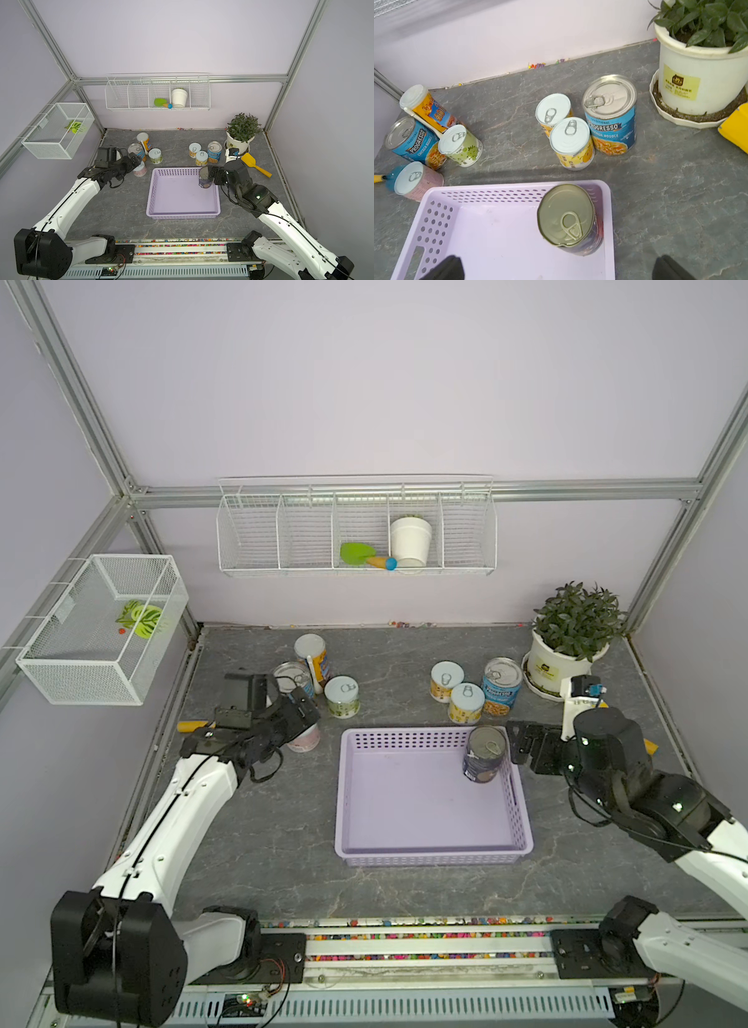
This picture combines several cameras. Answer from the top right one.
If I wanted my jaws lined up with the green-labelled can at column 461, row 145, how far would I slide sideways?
21.0 cm to the left
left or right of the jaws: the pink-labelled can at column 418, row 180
Left
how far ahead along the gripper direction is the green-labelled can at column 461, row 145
33.9 cm
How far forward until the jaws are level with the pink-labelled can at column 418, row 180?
29.5 cm
